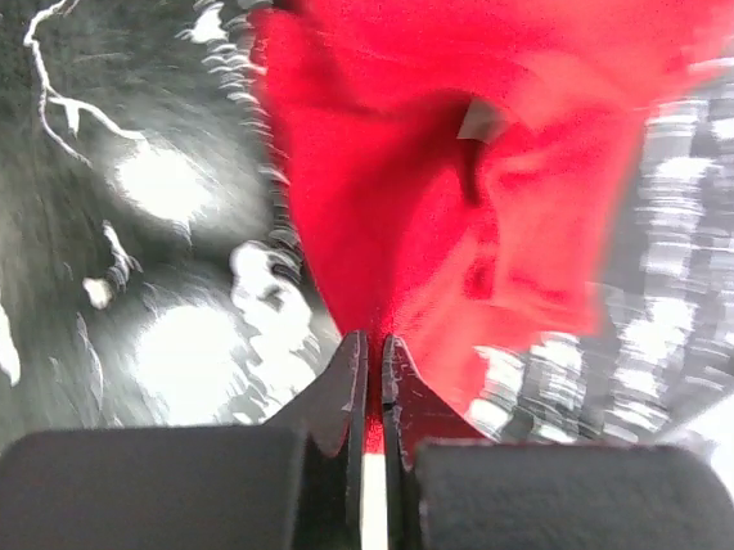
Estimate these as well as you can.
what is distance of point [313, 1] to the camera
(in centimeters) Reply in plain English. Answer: From the viewpoint of this photo, point [313, 1] is 18.4 cm away.
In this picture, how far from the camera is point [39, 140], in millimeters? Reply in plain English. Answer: From the lens, point [39, 140] is about 158 mm away.
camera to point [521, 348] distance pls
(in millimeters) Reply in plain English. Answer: Measured from the camera, point [521, 348] is 306 mm away.
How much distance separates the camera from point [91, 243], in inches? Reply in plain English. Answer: Point [91, 243] appears at a camera distance of 6.7 in.
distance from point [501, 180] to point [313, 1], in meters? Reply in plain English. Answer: The vector from point [501, 180] to point [313, 1] has a length of 0.115 m.
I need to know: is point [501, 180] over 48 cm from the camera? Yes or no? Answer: no
